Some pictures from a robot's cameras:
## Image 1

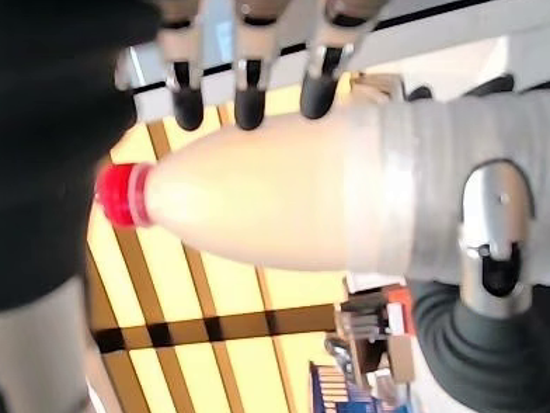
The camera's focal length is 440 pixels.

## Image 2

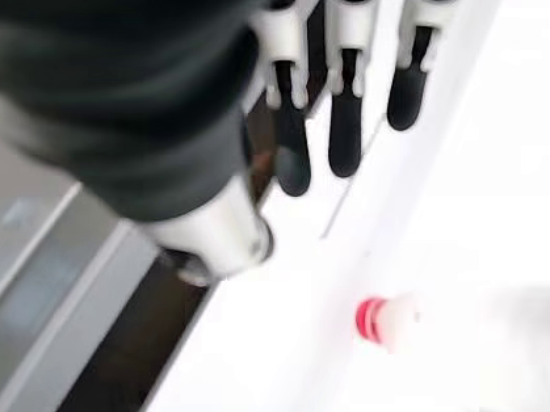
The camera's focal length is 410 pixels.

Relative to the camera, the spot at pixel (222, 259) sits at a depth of 9.1 cm.
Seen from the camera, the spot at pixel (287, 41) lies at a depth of 12.3 cm.
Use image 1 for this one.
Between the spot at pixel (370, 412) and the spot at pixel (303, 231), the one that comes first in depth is the spot at pixel (303, 231).
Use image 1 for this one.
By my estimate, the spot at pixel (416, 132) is 17.8 cm from the camera.
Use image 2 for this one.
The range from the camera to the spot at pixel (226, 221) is 8.2 cm.
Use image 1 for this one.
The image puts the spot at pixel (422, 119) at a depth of 17.9 cm.
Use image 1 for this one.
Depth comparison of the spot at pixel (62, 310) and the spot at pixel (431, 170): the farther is the spot at pixel (431, 170).
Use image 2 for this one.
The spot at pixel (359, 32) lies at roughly 12.3 cm from the camera.
